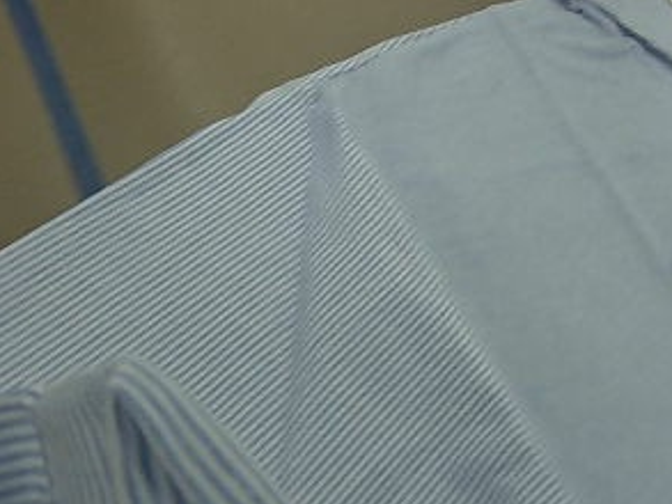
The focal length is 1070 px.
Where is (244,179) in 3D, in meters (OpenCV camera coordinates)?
(-0.033, -0.026, 0.389)

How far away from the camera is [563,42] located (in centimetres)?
52.1

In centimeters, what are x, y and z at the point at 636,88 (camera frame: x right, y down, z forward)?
(14.7, -8.0, 51.8)

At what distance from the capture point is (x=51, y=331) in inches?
12.79

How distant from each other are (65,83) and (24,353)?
118 millimetres

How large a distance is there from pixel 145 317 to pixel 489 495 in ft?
0.40

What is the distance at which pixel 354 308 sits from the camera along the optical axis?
36.8 cm

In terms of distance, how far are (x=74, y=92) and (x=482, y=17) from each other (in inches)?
8.37

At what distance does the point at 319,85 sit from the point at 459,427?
15.8 cm

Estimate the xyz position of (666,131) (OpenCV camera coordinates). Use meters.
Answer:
(0.157, -0.057, 0.504)

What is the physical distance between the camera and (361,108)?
1.433 ft

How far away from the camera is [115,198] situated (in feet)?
1.19

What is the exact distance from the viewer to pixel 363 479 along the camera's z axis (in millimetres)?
328

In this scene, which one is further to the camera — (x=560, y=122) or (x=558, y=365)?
(x=560, y=122)

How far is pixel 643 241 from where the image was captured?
446mm

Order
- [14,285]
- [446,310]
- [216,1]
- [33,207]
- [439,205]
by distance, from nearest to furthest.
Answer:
1. [14,285]
2. [33,207]
3. [446,310]
4. [439,205]
5. [216,1]

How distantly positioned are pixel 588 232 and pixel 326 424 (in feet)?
0.53

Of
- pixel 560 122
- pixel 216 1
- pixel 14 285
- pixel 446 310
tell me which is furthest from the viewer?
pixel 560 122

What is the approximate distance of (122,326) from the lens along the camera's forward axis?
0.33 meters

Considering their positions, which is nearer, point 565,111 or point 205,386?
point 205,386

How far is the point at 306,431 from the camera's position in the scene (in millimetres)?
332

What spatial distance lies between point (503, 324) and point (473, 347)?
23 mm

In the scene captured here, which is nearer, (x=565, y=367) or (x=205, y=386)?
(x=205, y=386)
